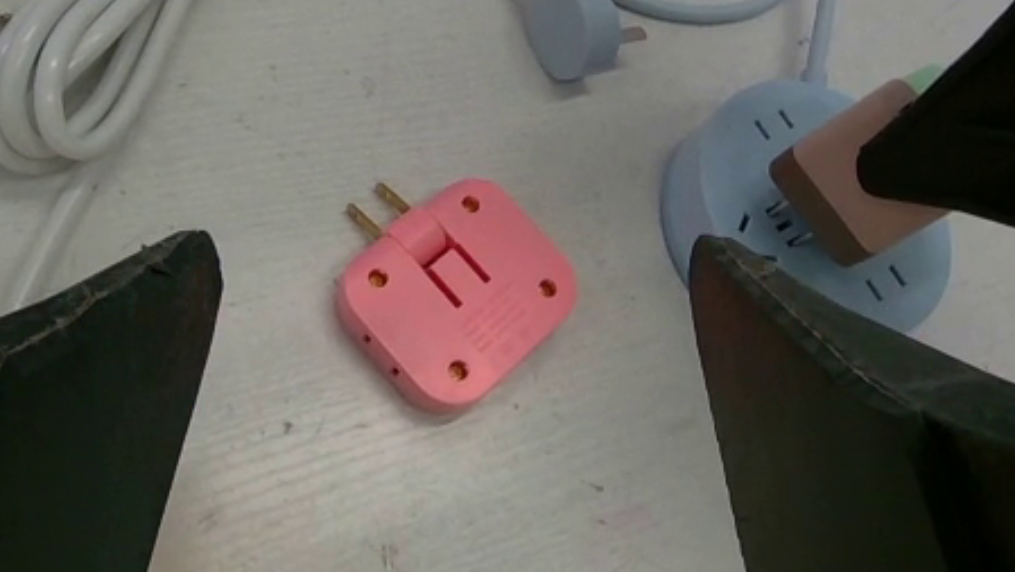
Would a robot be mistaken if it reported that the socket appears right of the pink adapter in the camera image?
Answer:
no
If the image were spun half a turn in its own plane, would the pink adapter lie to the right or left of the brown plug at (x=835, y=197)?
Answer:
right
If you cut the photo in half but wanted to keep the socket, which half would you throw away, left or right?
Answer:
left
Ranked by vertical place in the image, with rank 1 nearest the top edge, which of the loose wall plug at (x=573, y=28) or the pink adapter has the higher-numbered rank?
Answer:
the pink adapter
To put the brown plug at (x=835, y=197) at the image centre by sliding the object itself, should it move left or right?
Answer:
left
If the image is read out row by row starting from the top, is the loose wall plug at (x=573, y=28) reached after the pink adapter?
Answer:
no
